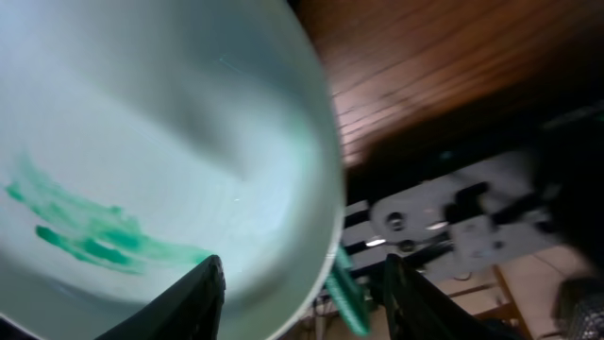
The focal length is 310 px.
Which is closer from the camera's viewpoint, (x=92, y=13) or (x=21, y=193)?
(x=92, y=13)

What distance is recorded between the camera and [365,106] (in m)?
0.137

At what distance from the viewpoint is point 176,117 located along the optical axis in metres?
0.133

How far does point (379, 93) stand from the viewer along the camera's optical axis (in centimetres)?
13.4

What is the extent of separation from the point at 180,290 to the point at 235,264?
0.088m

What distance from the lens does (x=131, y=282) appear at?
0.566 ft

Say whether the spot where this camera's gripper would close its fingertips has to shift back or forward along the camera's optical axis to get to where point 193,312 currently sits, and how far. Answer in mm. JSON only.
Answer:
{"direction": "back", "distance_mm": 22}

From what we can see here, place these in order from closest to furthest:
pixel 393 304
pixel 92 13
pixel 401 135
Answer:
pixel 393 304 → pixel 92 13 → pixel 401 135

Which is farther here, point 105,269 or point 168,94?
point 105,269

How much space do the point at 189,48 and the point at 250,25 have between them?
0.091ft

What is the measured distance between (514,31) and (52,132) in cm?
20.2

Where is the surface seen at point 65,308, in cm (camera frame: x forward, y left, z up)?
(16.1, 12.4, -7.4)

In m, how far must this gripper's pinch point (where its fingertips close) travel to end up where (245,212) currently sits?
0.065

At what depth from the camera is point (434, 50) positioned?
0.407 ft

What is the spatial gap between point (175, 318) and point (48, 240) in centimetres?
14.4

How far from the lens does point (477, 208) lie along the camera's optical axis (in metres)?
0.136

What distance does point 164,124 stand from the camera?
0.135 meters

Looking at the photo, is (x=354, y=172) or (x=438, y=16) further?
(x=354, y=172)

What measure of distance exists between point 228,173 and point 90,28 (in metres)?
0.079

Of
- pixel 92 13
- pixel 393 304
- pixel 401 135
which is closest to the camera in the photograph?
pixel 393 304

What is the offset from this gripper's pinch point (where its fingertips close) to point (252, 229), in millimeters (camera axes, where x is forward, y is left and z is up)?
(59, 23, 4)

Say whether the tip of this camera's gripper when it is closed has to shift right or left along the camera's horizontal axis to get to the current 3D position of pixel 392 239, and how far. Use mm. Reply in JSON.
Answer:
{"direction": "right", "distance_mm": 44}

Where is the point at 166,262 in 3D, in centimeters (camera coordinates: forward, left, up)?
(16.9, 7.4, -5.2)

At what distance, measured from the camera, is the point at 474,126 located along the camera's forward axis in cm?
14.2

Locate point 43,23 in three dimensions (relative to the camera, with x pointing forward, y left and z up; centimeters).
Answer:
(11.6, 9.8, 5.6)

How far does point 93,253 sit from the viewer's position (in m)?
0.168

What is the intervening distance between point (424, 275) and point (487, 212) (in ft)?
0.151
